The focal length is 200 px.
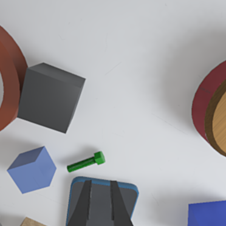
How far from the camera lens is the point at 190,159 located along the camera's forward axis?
20.3cm

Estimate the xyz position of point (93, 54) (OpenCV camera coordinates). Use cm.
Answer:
(-1.6, -4.8, 16.7)

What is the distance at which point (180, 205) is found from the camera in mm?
224

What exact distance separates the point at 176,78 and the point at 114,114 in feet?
0.204

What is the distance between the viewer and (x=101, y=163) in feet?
0.617

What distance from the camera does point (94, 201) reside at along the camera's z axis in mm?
209

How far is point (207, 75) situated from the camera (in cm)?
17.0

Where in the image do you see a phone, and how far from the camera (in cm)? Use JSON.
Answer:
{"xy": [101, 211], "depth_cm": 21.4}

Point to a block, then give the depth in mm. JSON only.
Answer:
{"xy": [50, 96], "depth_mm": 139}

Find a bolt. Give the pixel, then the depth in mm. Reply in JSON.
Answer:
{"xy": [87, 161], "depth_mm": 191}

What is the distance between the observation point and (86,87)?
6.93 inches

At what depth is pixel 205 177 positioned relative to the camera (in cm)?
21.2

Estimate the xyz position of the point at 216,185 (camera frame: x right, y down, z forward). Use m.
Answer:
(0.113, 0.080, 0.216)

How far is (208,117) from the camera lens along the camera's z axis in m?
0.153
